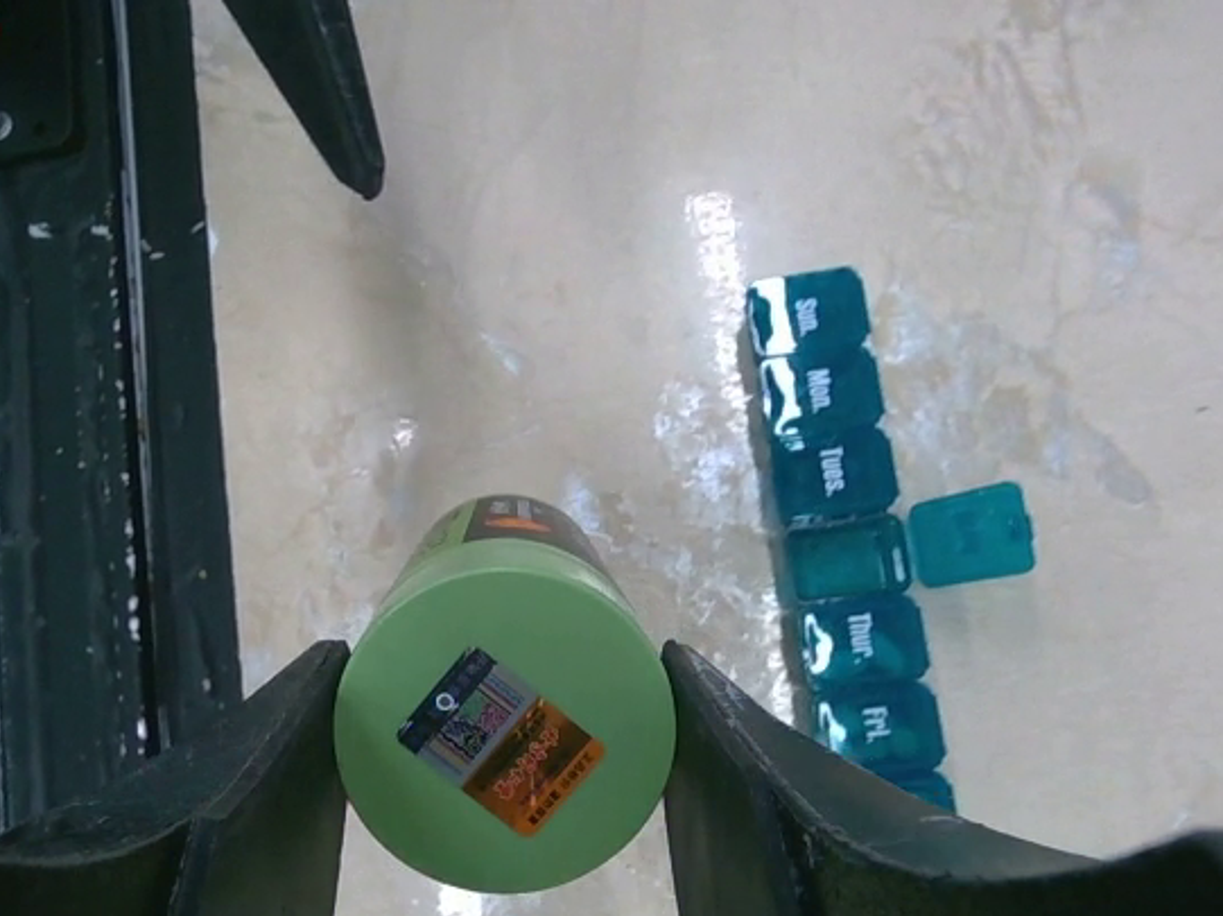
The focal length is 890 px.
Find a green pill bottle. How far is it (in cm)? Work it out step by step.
Position in the image: (507, 711)
Edges: (375, 615), (657, 804)
Apparent size = sqrt((657 - 375)^2 + (804 - 615)^2) = 339 px
Physical size ≈ 4.8 cm
Distance from the camera = focal length * physical size / apparent size = 890 * 4.8 / 339 = 12.6 cm
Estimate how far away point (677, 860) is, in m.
0.131
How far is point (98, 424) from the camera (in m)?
0.368
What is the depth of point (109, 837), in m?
0.071
